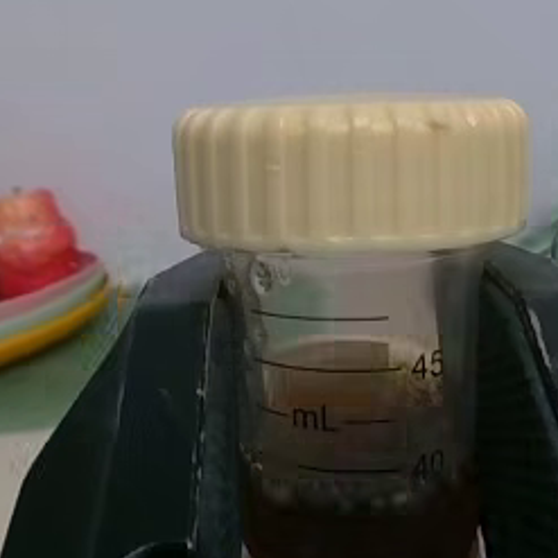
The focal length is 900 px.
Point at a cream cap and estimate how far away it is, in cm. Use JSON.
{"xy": [344, 172], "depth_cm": 7.6}
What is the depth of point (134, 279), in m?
0.626
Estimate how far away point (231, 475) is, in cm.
7.5
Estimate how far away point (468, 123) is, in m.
0.078
